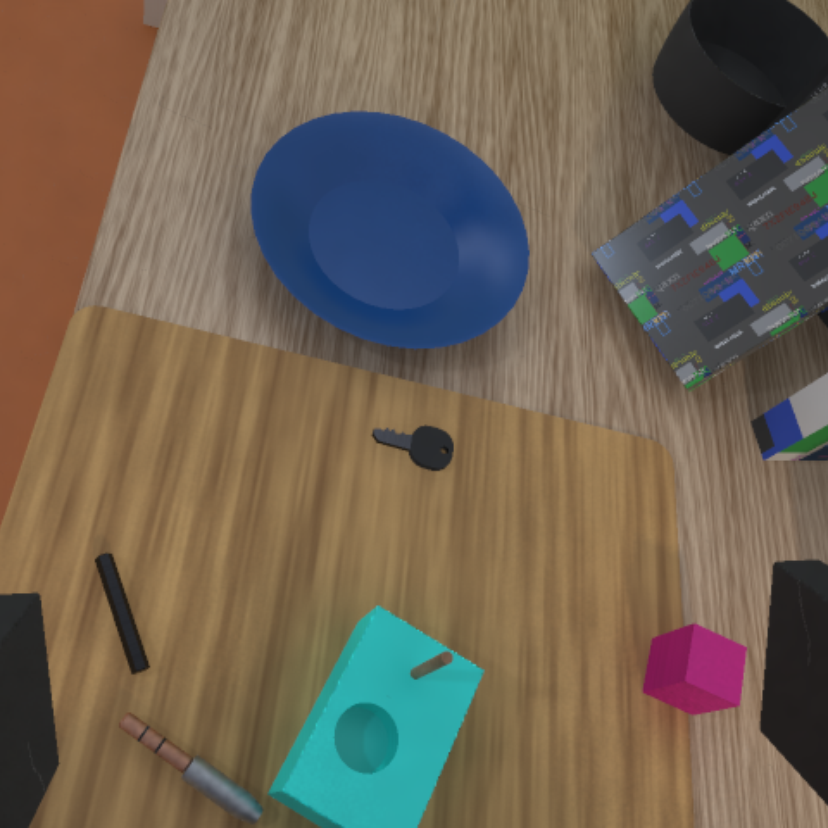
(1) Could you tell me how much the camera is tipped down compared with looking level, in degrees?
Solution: 58 deg
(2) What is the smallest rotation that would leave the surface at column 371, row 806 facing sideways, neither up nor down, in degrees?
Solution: 90 deg
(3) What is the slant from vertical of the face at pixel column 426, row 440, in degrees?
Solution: 90 deg
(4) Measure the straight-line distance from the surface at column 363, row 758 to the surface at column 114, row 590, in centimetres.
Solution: 11.4 cm
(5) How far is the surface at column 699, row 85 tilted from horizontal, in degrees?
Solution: 87 deg
